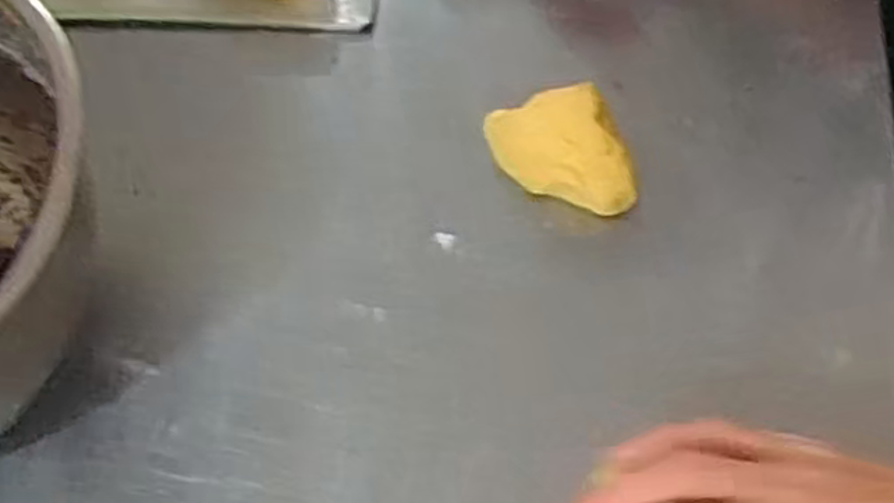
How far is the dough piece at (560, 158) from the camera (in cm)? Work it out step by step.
Edge pixels: (550, 88), (602, 217)
Physical span ≈ 6.2 cm
Apparent span = √((602 − 550)² + (217 − 88)²) = 139 px
Focal length ≈ 1010 px
Distance from the camera = focal length × physical span / apparent span = 1010 × 6.2 / 139 = 45.1 cm
